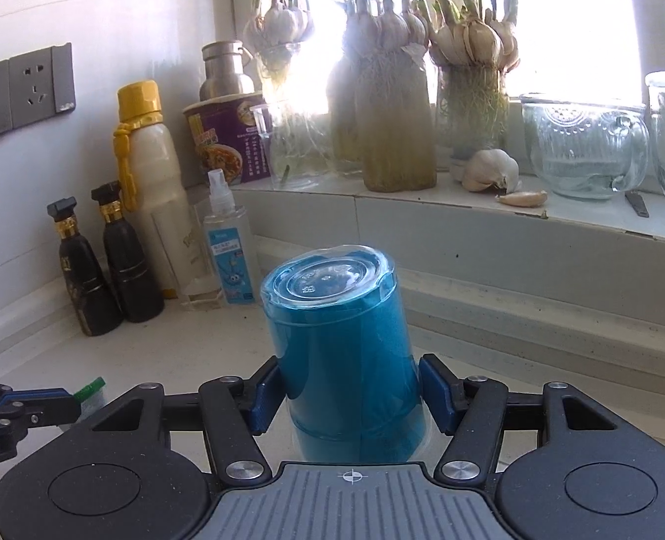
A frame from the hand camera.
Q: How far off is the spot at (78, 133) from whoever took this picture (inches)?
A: 14.0 in
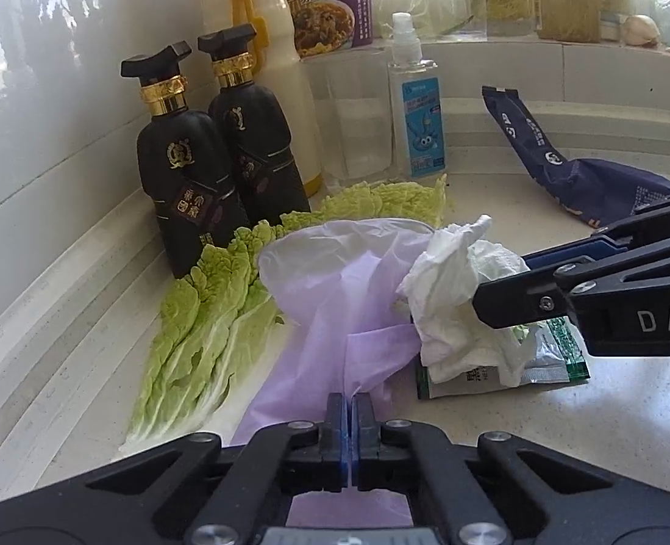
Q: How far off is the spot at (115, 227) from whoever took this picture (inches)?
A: 10.3 in
